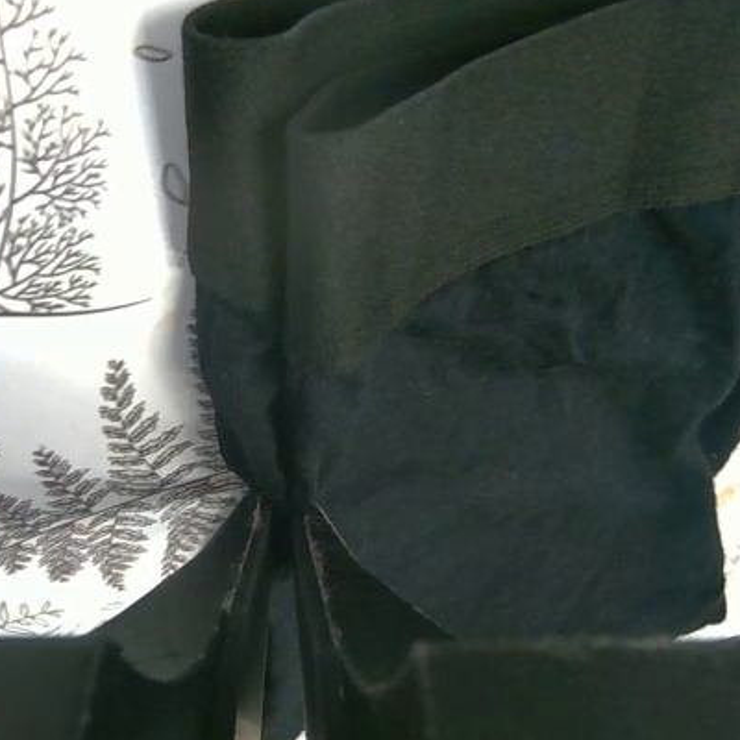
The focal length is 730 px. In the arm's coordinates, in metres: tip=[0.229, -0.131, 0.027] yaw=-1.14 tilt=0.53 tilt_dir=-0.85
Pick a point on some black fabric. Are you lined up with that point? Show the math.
Black fabric: pixel (513, 261)
Where the gripper would land: (280, 514)
Gap right in the image ≈ 0.056 m
Gap up in the image ≈ 0.041 m
Image right, in the arm's axes = (cos(yaw), sin(yaw)) = (cos(-1.14), sin(-1.14)) = (0.418, -0.909)
Image up, in the arm's axes = (-sin(yaw), cos(yaw)) = (0.909, 0.418)
Move = gap right * image right + gap up * image up = 0.056 * (0.418, -0.909) + 0.041 * (0.909, 0.418) = (0.061, -0.034) m
Goal = tip + move = (0.229, -0.131) + (0.061, -0.034) = (0.290, -0.165) m
Distance to move = sqrt(0.061^2 + (-0.034)^2) = 0.070 m
Lined up (within 0.02 m)? 0.070 >= 0.02, so no
